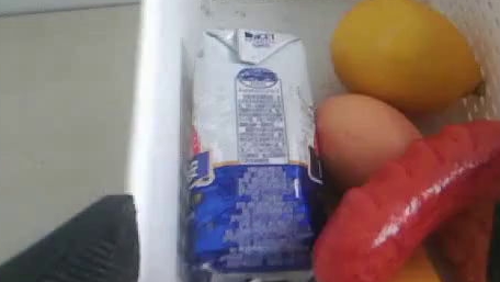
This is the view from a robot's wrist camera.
To blur out the lemon at [401, 52] for privacy, which half of the image should I blur, left or right?
right
For someone facing the lens head-on, which arm, left or right, would have to reach across their body to touch the red sausage at [420, 205]?
right
If paint floods the photo upward from the bottom, does the egg at [361, 136] stay clear of it longer than the red sausage at [420, 205]?
yes
For a grab at the centre of this view, which way should the robot correct to get the lemon at [401, 52], right or left?
right
